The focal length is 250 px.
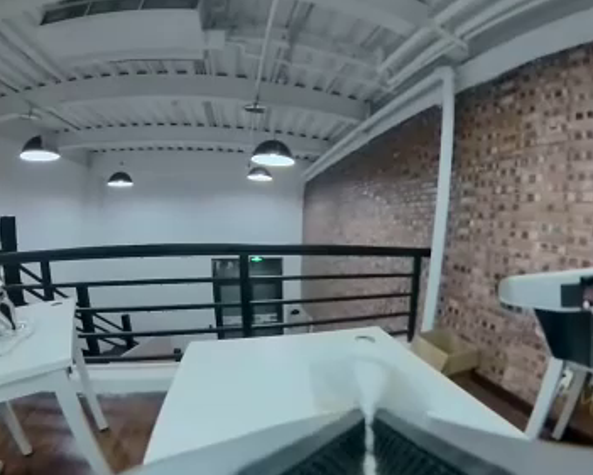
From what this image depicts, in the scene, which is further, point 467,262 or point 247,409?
point 467,262

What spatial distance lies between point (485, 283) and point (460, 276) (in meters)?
0.249

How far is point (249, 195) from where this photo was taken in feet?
19.358

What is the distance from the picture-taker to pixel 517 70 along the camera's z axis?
1174 mm

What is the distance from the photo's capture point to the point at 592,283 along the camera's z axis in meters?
0.105

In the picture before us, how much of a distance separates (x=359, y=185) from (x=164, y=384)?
3.078 meters

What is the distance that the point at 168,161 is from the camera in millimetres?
5479

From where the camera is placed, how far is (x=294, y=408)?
40.3 centimetres

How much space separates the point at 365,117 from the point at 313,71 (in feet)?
3.061

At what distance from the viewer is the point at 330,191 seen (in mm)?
4457

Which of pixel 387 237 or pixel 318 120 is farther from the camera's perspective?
pixel 318 120

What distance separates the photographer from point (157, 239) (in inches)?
214.01

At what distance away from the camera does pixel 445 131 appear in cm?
174.5

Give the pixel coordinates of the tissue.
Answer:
(372,384)

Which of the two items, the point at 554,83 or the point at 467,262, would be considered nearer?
the point at 554,83

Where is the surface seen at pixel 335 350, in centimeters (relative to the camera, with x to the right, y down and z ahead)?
(9.7, 30.4, 63.2)

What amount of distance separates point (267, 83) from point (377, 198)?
1.909m

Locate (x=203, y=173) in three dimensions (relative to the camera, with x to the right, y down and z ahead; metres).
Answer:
(-2.032, -1.415, 5.660)
